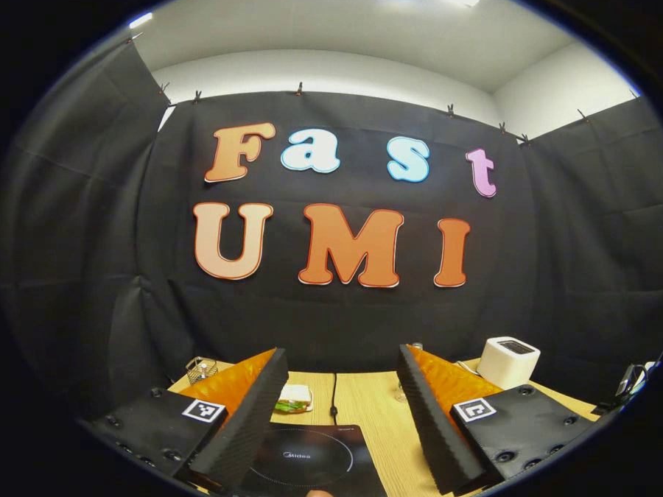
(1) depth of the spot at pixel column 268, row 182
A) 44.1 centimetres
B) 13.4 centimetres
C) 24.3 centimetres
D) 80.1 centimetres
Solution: D
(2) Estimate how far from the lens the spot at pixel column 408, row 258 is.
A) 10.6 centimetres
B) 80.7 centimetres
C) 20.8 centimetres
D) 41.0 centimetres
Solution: B
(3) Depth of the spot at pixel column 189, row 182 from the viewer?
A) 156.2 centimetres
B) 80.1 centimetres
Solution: B
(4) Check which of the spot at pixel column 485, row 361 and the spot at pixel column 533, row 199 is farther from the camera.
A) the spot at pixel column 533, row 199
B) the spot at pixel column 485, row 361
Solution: A
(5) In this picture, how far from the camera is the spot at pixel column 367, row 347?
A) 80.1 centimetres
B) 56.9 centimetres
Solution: A
